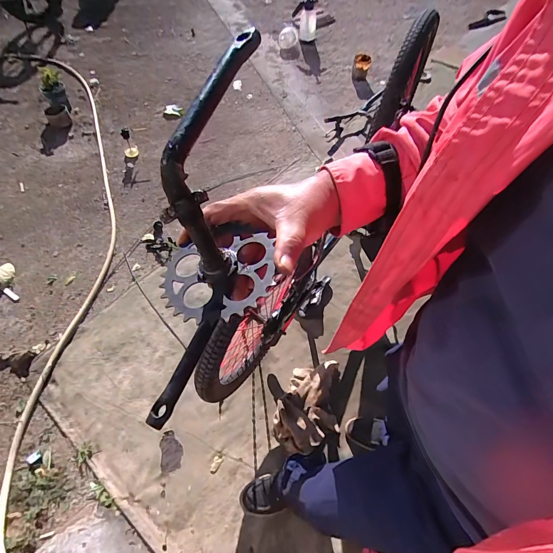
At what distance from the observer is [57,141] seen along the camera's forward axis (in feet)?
6.77

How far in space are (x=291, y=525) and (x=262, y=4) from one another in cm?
271.8

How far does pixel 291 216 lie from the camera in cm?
30.8

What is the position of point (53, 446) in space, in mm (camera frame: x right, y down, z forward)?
(-758, 578, 1095)

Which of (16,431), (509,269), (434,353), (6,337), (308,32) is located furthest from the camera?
(308,32)

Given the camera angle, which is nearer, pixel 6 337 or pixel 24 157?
pixel 6 337

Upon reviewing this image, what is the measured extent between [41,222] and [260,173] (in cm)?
118.5

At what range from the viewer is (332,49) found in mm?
2220

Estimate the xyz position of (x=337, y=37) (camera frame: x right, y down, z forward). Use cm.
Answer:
(38.4, -152.4, 221.0)

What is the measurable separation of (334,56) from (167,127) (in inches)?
46.46

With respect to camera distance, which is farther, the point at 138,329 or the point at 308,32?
the point at 308,32

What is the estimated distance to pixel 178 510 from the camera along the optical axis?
1.00m

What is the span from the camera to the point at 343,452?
3.573 feet

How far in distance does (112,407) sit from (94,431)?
0.09m

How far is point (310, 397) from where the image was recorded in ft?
3.74

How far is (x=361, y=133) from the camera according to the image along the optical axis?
1.94 metres

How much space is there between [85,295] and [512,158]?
1.62m

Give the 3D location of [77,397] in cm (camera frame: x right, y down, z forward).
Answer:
(-73.0, 44.2, 118.6)

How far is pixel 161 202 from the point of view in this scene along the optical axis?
5.819 feet

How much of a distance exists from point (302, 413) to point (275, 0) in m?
2.51

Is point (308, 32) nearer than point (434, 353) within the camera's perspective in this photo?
No

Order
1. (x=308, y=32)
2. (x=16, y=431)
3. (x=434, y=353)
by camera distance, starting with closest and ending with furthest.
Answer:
(x=434, y=353), (x=16, y=431), (x=308, y=32)

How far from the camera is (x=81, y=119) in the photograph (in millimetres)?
2227
